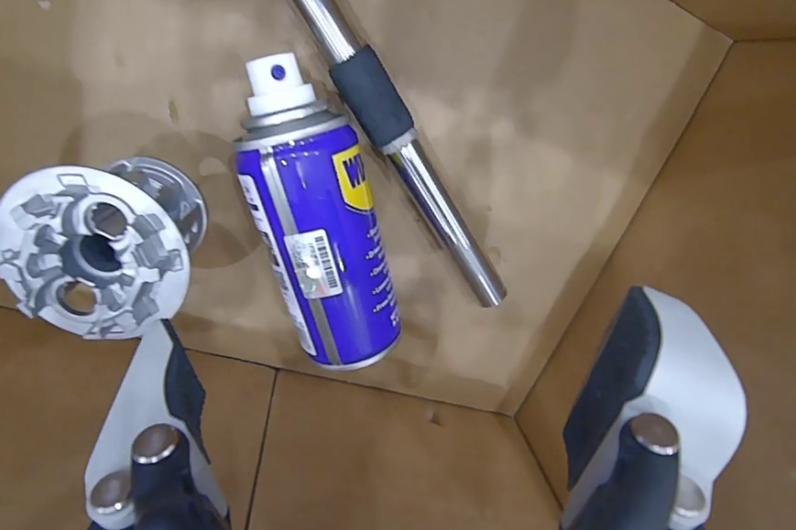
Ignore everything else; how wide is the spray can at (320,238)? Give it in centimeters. It's about 4.3 cm across.
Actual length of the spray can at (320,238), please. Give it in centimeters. I make the spray can at (320,238) about 12.2 cm.
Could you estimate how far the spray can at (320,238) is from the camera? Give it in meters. Its depth is about 0.161 m.
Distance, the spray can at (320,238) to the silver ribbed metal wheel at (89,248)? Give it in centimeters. I'd say 7.3 cm.
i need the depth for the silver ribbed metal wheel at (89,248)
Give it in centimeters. 13.7 cm or so.
